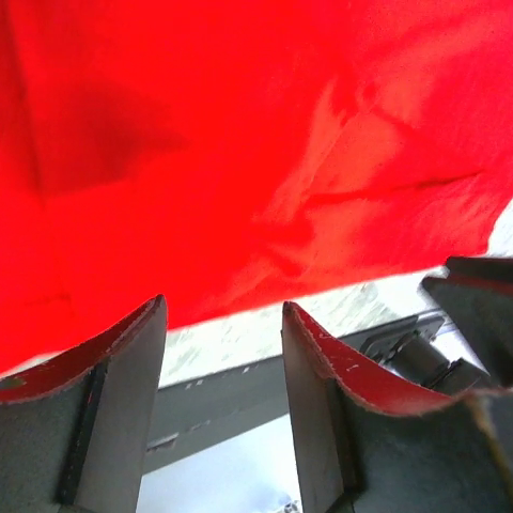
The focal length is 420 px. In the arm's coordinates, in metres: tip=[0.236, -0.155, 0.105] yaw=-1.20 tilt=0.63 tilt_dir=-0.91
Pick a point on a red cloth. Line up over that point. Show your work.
Red cloth: at (228, 157)
Going straight down, the gripper lands at: (126, 196)
Gap right in the picture ~ 0.058 m
Gap up in the picture ~ 0.005 m
Picture right, in the arm's axes = (cos(yaw), sin(yaw)) = (cos(-1.20), sin(-1.20)) = (0.362, -0.932)
Picture up, in the arm's axes = (-sin(yaw), cos(yaw)) = (0.932, 0.362)
Move = gap right * picture right + gap up * picture up = 0.058 * (0.362, -0.932) + 0.005 * (0.932, 0.362) = (0.026, -0.052) m
New position = tip + move = (0.236, -0.155) + (0.026, -0.052) = (0.262, -0.207) m
Length of the move = sqrt(0.026**2 + (-0.052)**2) = 0.058 m
Lined up to begin with (within 0.02 m)? 0.058 >= 0.02, so no
